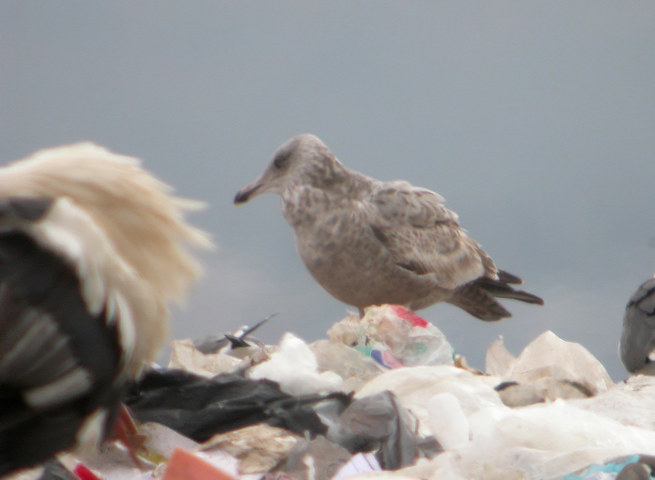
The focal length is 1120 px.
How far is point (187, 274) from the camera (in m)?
0.995
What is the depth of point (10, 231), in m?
0.912
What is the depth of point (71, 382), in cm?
92.0
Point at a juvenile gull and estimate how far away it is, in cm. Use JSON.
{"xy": [378, 236], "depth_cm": 167.6}
